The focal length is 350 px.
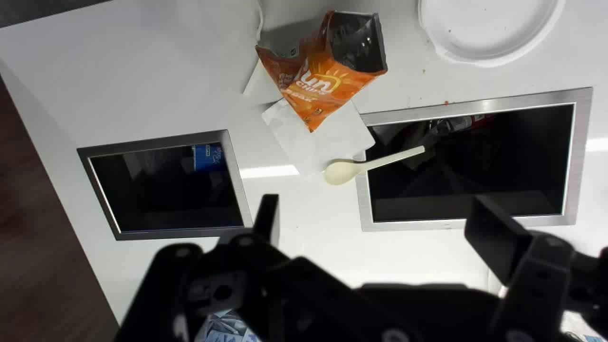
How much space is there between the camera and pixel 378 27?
1.272 ft

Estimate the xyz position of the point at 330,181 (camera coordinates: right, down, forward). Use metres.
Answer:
(0.036, 0.014, 0.517)

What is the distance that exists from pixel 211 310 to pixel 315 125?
0.382 m

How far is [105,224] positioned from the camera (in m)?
0.669

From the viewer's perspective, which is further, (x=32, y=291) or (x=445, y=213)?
(x=32, y=291)

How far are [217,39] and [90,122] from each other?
10.76 inches

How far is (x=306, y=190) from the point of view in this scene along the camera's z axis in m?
0.539

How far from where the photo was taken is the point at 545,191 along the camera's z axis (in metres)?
0.474

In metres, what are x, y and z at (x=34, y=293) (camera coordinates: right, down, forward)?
(-0.498, 0.222, 0.639)

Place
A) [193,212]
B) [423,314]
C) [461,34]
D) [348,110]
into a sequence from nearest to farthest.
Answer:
[423,314], [461,34], [348,110], [193,212]

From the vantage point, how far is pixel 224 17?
46.7cm

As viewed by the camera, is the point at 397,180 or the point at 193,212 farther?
the point at 193,212

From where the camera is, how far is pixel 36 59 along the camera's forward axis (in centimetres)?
55.4

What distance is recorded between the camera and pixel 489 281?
530 mm

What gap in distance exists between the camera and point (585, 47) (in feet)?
1.288

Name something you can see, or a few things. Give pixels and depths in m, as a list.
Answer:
- pale spoon (340, 174): 0.510 m
- empty white plate (489, 28): 0.401 m

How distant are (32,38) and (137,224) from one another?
1.138 ft

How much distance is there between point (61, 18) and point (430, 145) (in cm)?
56.9
